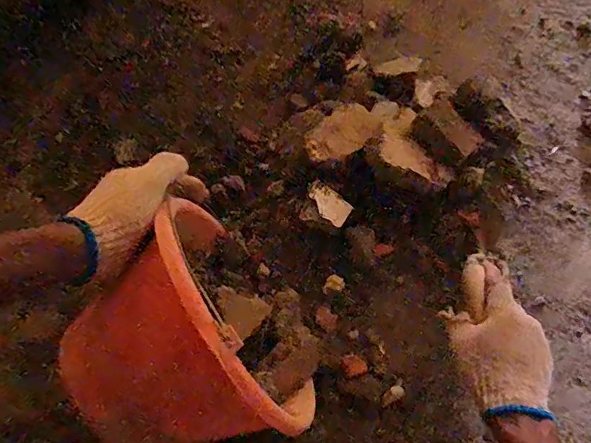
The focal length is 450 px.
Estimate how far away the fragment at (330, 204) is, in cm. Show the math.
Opposite edges: (308, 189), (347, 217)
Physical size ≈ 5.7 cm
Size in pixels = √((347 − 308)² + (217 − 189)²) = 48 px
Distance from the camera = focal length × physical size ÷ size in pixels = 450 × 5.7 ÷ 48 = 53.4 cm
